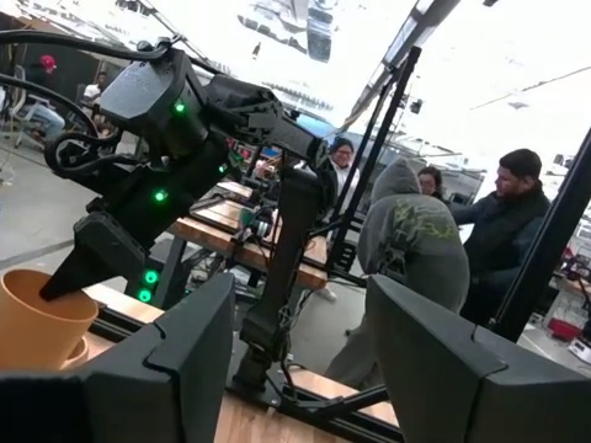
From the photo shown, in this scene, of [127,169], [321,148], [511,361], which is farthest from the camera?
[321,148]

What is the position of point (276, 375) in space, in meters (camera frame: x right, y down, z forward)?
(-0.037, 0.294, 0.753)

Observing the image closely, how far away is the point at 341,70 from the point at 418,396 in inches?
217.18

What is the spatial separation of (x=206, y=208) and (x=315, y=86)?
352.1cm

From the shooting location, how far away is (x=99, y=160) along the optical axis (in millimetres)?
339

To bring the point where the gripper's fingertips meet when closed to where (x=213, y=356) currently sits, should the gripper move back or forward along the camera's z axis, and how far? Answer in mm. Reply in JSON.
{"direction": "back", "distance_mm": 29}

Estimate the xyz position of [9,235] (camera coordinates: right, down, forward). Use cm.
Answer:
(-221.3, 11.0, 292.1)

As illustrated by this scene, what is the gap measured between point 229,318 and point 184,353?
31 millimetres

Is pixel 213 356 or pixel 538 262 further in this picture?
pixel 538 262

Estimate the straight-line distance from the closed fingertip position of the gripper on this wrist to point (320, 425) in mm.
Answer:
706

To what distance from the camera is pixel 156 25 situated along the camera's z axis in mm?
5196

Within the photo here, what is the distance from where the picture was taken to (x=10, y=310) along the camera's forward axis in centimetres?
28.7

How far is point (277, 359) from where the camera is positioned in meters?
0.723

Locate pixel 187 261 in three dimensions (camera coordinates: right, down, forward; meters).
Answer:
(-0.597, 0.221, 2.167)

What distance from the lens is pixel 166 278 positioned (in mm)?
2087

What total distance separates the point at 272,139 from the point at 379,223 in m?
0.296

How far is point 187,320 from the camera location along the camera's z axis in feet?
0.245

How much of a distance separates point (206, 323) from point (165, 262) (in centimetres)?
216.8

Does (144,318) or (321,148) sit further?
(144,318)

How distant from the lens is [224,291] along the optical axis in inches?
3.60

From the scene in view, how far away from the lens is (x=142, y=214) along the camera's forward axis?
1.142 feet

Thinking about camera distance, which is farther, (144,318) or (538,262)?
(144,318)

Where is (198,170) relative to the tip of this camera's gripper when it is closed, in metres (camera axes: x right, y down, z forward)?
(-0.089, -0.065, 0.239)

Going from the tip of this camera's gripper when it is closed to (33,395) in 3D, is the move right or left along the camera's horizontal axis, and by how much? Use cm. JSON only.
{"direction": "left", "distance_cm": 2.6}

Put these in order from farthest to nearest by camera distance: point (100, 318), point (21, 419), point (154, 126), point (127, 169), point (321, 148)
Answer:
point (100, 318)
point (321, 148)
point (127, 169)
point (154, 126)
point (21, 419)

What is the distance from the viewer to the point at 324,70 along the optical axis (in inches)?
205.25

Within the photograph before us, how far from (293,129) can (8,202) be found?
4083 millimetres
